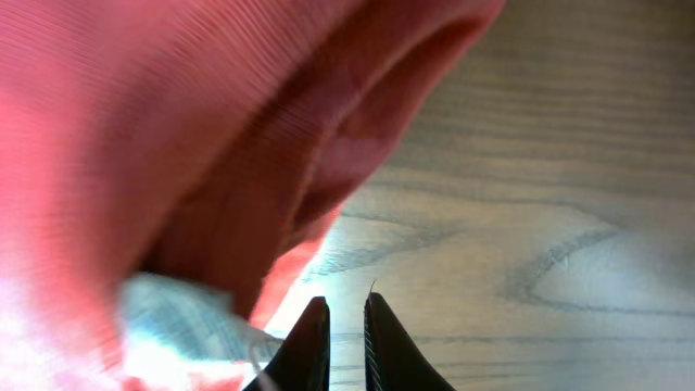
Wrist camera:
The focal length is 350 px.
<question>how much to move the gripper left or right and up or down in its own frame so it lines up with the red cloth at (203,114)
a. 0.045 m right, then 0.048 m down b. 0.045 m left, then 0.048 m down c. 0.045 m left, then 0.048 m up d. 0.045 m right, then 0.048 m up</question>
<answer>c</answer>
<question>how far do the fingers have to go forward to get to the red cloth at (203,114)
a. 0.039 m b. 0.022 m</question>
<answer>a</answer>
